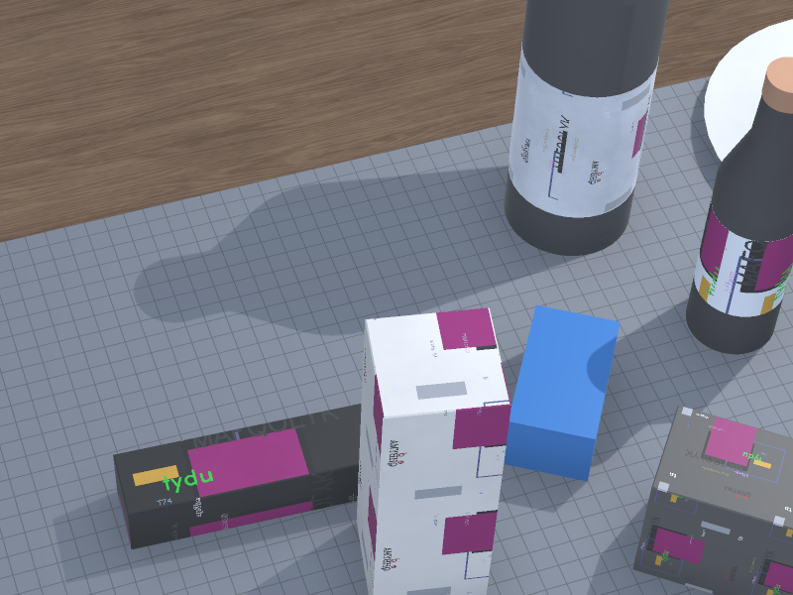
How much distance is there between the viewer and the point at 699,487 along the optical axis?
49.43 inches

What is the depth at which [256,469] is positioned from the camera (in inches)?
51.65

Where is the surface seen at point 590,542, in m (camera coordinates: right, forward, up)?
(0.120, 1.336, -0.151)

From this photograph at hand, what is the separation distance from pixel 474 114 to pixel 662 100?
45.38 inches

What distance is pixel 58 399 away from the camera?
4.559 ft

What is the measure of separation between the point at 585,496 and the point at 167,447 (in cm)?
26.3

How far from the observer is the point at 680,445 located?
127.4 cm

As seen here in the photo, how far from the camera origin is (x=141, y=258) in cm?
146.6

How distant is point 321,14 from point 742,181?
1.566 m

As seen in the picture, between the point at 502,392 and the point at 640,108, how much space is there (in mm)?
310

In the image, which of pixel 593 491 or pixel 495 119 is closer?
pixel 593 491

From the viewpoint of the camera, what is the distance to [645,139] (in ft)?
5.095

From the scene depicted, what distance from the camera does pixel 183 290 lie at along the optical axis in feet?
4.757

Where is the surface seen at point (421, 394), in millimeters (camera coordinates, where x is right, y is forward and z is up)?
(13, 1151, -51)

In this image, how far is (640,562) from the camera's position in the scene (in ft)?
4.316

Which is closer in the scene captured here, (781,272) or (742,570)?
(742,570)
